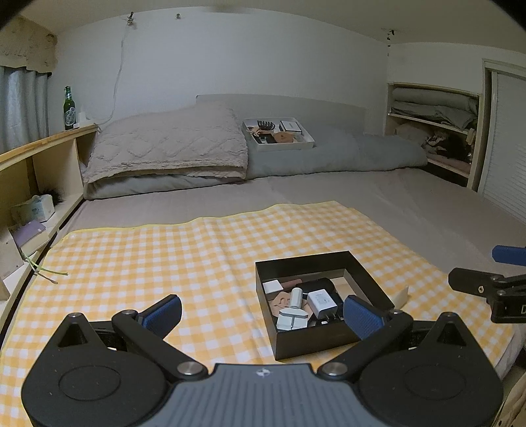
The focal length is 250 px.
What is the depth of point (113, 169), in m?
0.81
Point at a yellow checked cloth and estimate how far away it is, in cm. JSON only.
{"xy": [164, 256], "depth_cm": 56.9}
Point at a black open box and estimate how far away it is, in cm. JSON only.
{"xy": [365, 279], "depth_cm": 42.0}
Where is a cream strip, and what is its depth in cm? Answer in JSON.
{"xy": [403, 294], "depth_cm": 41.9}
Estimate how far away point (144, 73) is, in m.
0.97
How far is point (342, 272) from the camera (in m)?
0.50
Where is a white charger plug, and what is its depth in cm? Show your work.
Pixel: (322, 300)
Opposite edges: (312, 291), (331, 317)
Apparent size = √((331 − 312)² + (317 − 291)²) = 32 px
Real size ≈ 5.4 cm
Depth = focal length × real size / apparent size = 250 × 5.4 / 32 = 42.2 cm
